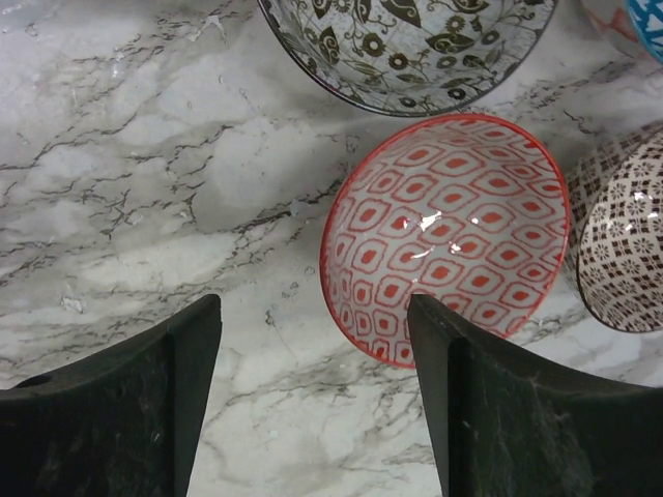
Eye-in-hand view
Q1. You're trying to reach the bowl at (452,214). Move left or right?
A1. right

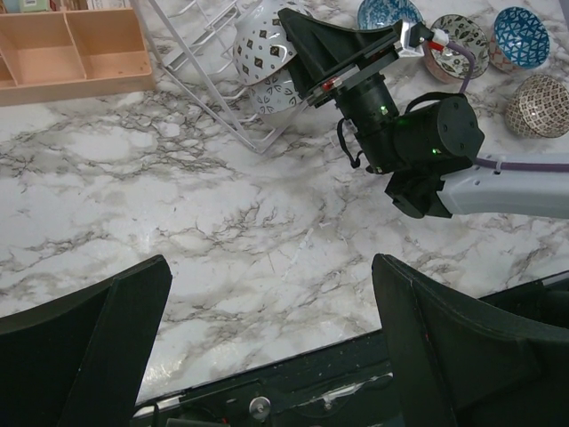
Q2. You're trying to reach the dish rack at (244,124). Move left or right?
A2. left

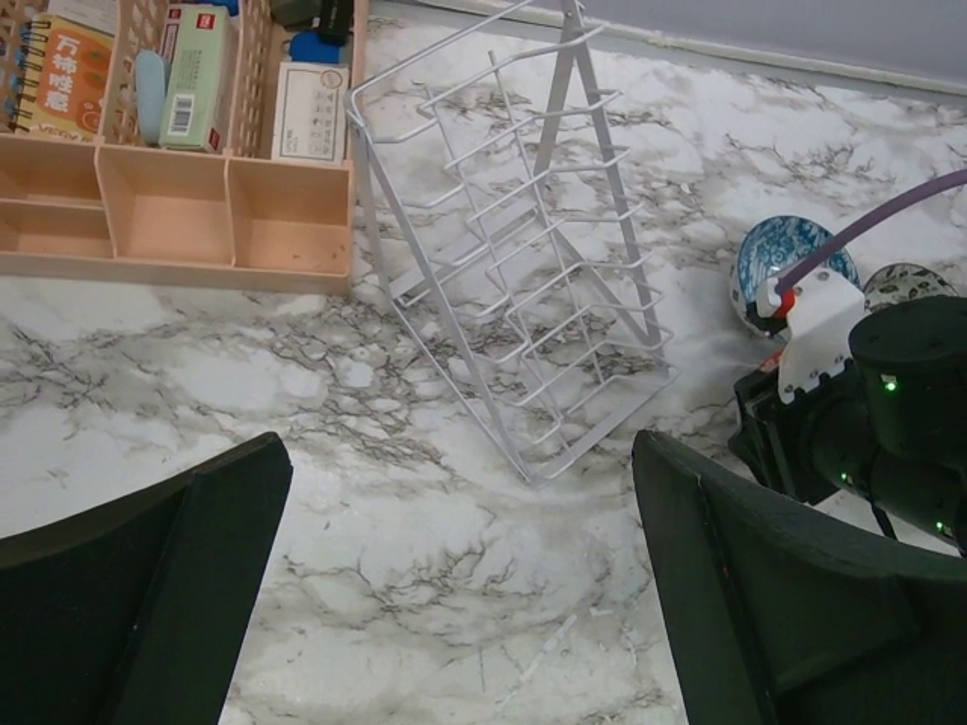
Q3. You're trying to reach the dish rack at (502,263). Move left or right?
A3. right

